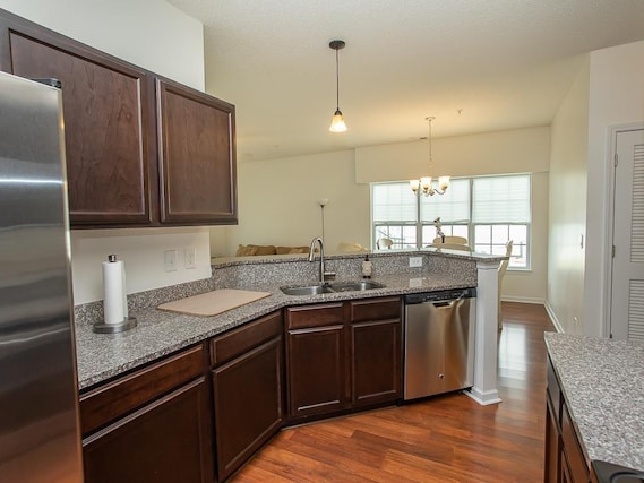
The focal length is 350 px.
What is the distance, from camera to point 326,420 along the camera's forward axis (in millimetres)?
2429

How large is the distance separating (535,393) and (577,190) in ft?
6.25

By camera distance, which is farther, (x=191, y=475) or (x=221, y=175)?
(x=221, y=175)

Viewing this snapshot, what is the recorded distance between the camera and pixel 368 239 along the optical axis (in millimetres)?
6843

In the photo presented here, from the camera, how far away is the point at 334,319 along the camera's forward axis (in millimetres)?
2352

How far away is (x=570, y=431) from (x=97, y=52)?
215 centimetres

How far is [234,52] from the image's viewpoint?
280cm

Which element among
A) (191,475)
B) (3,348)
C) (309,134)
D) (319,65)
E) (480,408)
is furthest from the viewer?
(309,134)

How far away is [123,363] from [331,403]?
1510 mm

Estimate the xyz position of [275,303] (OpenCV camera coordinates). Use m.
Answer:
(-0.28, 0.38, 2.16)

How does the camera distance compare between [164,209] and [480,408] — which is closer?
[164,209]

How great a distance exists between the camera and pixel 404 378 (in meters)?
2.56

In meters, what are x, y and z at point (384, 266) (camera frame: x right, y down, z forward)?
(0.56, 0.22, 3.14)

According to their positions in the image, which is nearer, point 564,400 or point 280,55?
point 564,400

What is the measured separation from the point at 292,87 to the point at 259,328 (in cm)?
256

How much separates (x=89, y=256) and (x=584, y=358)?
2.17m

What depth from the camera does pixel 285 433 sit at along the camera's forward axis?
7.52ft

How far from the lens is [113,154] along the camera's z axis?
153cm

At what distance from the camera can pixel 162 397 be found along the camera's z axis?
56.5 inches

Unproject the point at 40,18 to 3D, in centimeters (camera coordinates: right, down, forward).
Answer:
(-121, -96, 154)

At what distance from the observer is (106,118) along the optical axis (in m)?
1.51

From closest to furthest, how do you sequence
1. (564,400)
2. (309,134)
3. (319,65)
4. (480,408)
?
(564,400) → (480,408) → (319,65) → (309,134)

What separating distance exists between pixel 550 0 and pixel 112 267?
291 cm
